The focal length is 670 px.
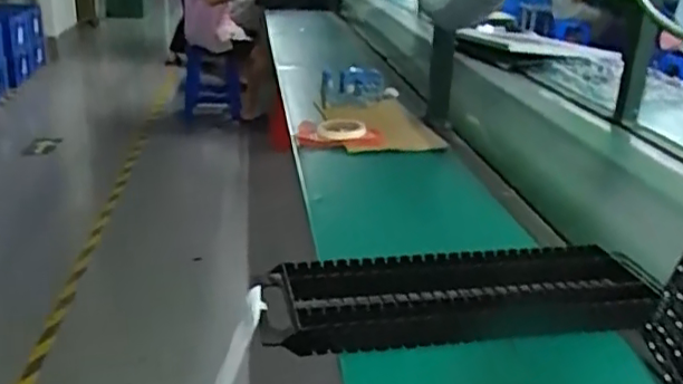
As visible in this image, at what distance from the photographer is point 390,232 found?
3.692 ft

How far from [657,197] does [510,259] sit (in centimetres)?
96.6

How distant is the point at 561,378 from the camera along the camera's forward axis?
69.0cm

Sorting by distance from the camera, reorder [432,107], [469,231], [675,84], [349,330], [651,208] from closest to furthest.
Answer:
[349,330]
[469,231]
[432,107]
[651,208]
[675,84]

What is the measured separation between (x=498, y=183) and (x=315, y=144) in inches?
13.45

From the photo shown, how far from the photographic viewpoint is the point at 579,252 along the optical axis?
80.6 cm

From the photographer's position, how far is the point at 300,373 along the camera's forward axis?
0.658 meters

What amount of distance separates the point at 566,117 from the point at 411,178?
82.2cm

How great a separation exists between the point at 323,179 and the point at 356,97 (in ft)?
1.531

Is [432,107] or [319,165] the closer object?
[319,165]

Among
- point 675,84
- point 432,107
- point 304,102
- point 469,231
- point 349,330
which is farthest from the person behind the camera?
point 304,102

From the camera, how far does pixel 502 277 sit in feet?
2.580

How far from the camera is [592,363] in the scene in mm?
690

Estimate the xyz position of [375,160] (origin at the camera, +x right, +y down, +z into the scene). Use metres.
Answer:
(0.063, -0.059, 1.236)

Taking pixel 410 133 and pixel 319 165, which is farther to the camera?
pixel 410 133

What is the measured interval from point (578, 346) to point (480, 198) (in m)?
0.492

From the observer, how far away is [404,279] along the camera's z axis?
2.439 ft

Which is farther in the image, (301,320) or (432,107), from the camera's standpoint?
(432,107)

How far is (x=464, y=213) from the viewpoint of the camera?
3.775 ft

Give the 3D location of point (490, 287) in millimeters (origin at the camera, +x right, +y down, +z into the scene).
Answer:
(172, 110, 777)

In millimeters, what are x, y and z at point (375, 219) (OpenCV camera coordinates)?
(57, 46, 1132)

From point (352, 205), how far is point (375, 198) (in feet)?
0.168

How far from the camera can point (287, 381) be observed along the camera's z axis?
658mm
